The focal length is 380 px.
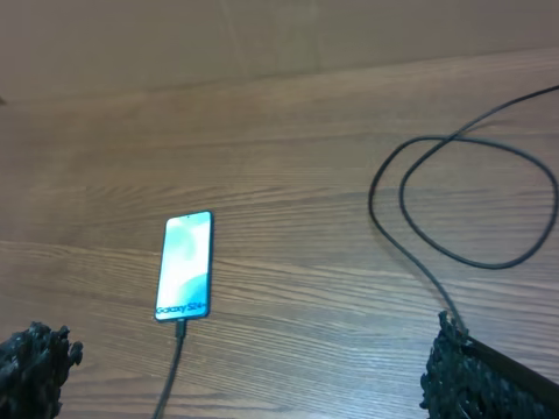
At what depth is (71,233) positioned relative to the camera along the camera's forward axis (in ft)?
2.020

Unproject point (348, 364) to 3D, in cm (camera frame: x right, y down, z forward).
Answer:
(7.3, 16.6, 41.0)

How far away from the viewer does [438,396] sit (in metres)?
0.095

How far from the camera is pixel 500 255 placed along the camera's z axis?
1.428 feet

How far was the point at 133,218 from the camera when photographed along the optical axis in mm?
599

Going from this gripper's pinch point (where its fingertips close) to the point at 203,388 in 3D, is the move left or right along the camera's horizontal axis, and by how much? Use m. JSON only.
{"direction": "left", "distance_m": 0.081}

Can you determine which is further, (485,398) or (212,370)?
(212,370)

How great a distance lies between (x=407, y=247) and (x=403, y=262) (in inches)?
0.79

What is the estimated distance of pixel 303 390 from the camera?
40.7 cm

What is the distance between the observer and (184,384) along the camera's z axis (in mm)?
437

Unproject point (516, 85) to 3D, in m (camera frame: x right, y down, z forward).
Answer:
(0.333, -0.175, 0.556)

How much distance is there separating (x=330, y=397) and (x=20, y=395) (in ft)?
1.227

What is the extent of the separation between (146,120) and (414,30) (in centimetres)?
50.0

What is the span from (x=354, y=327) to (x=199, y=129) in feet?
1.423

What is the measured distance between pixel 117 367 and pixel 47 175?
0.449m

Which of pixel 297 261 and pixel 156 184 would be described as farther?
pixel 156 184

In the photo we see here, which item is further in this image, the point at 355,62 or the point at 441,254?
the point at 355,62

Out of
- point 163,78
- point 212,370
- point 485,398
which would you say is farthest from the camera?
point 163,78

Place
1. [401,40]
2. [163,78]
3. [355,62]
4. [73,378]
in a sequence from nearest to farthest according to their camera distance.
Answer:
[73,378] < [401,40] < [355,62] < [163,78]

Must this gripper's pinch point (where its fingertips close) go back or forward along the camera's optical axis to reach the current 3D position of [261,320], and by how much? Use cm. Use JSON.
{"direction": "forward", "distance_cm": 36.3}

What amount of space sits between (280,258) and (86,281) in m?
0.302

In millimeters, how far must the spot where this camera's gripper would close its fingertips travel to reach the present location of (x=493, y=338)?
383

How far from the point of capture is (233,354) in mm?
444

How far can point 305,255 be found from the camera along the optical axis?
1.610 feet

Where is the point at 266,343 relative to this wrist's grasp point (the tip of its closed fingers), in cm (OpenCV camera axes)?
(-0.9, 12.3, 34.8)

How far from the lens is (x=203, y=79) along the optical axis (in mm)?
747

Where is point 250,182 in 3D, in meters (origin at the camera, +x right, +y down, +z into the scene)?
(-0.045, -0.042, 0.578)
